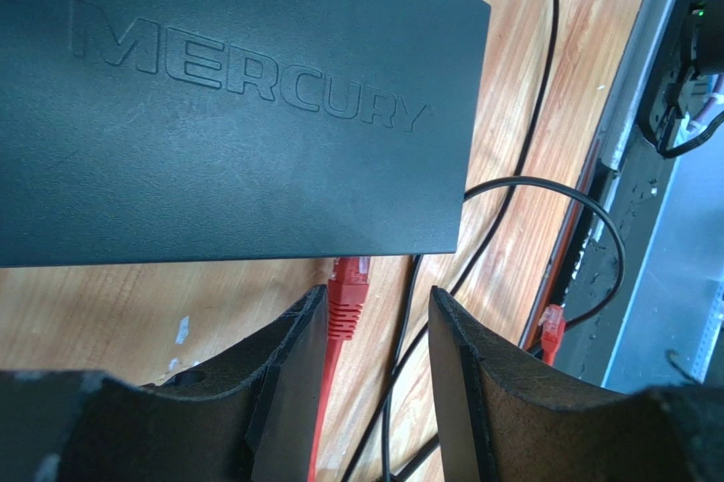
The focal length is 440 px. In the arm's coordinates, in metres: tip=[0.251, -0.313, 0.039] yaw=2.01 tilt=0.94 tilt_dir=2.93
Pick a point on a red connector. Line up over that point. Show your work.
Red connector: pixel (348, 280)
Going straight down, the gripper lands at: (352, 290)
Gap right in the picture: about -0.001 m
Gap up in the picture: about 0.004 m
Picture right, in the arm's axes = (cos(yaw), sin(yaw)) = (cos(2.01), sin(2.01)) = (-0.425, 0.905)
Picture up, in the arm's axes = (-sin(yaw), cos(yaw)) = (-0.905, -0.425)
Move = gap right * picture right + gap up * picture up = -0.001 * (-0.425, 0.905) + 0.004 * (-0.905, -0.425) = (-0.003, -0.003) m
Goal = tip + move = (0.251, -0.313) + (-0.003, -0.003) = (0.248, -0.316) m
Length of the move = sqrt((-0.003)^2 + (-0.003)^2) = 0.004 m
Lined up before the move (within 0.02 m)? 0.004 < 0.02, so yes
